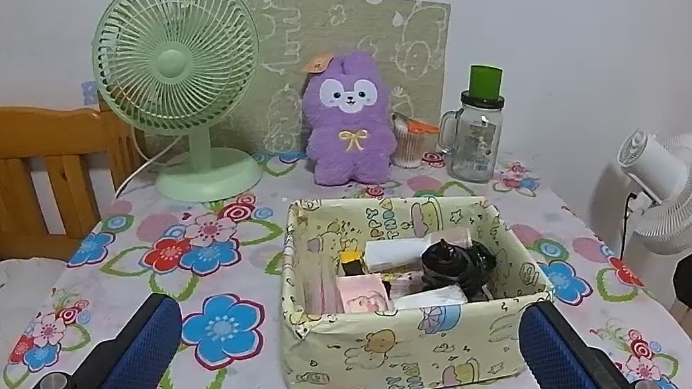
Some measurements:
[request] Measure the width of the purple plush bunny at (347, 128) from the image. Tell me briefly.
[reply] Close to 13.8 centimetres.
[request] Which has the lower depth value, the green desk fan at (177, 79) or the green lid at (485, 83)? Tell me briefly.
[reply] The green desk fan, by the look of it.
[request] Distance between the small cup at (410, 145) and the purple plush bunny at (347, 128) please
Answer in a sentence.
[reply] I'd say 12.9 centimetres.
